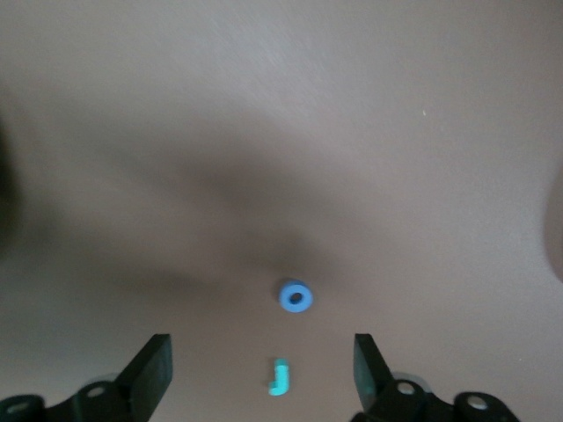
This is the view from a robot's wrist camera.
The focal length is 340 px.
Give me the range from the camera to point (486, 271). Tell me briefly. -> Point (486, 271) sits about 11.3 inches away.
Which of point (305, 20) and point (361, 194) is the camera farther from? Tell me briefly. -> Point (361, 194) is the farther one.
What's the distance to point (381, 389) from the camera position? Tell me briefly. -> I'd estimate 4.5 inches.
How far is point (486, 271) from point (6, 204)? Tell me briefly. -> Roughly 14.6 inches in a straight line.
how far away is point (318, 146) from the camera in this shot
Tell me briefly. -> Maybe 9.5 inches.
